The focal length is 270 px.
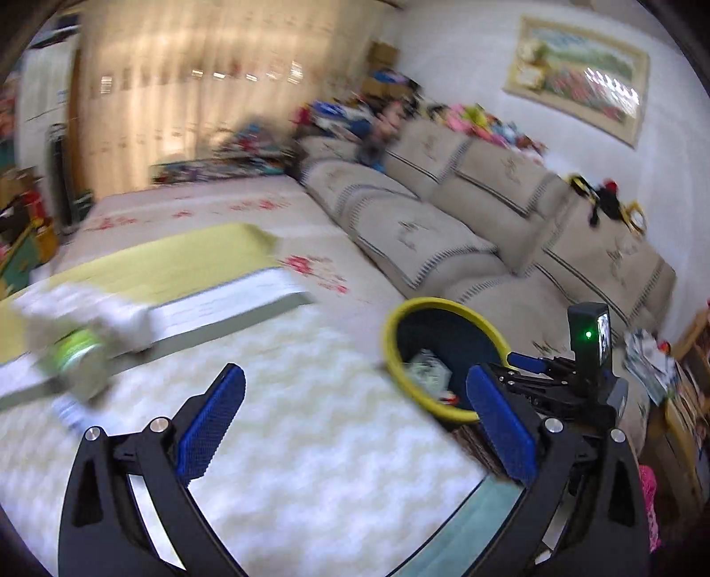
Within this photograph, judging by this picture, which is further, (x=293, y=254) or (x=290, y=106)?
(x=290, y=106)

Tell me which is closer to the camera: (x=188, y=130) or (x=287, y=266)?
(x=287, y=266)

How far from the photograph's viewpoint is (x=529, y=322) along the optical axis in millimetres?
814

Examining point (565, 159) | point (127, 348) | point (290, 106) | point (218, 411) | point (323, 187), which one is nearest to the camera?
point (218, 411)

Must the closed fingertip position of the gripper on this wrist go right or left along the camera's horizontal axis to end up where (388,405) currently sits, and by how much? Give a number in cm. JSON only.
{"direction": "right", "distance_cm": 3.6}

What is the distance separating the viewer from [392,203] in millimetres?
1359

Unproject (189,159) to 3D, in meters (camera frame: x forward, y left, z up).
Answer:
(2.090, 1.595, 1.307)

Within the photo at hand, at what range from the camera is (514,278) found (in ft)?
3.655

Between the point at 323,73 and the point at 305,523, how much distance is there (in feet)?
9.836

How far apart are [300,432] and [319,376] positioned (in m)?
0.062

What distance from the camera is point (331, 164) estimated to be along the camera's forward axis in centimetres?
175.6

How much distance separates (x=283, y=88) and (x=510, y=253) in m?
2.414

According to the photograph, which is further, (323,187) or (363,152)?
(363,152)

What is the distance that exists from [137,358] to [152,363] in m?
0.020

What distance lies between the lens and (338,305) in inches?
43.55

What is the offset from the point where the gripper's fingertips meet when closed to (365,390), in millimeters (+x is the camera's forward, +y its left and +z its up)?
(125, -13, -61)

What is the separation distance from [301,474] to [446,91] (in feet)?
8.107

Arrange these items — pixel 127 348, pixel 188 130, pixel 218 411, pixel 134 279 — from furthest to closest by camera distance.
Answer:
1. pixel 188 130
2. pixel 134 279
3. pixel 127 348
4. pixel 218 411

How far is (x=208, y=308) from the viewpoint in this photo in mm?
280

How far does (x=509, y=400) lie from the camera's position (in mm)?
79

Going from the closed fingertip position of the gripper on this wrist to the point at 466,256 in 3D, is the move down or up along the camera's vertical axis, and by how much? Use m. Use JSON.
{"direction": "up", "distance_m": 0.189}

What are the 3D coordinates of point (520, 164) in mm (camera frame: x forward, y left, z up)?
(1201, -949, 720)

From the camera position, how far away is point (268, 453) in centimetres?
18.6

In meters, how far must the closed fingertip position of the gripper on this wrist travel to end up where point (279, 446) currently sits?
0.125

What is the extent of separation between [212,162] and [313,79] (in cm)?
126.5

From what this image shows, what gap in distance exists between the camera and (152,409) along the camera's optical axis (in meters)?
0.178

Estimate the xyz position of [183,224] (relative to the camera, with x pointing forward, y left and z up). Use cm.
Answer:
(134.4, 98.7, 39.7)
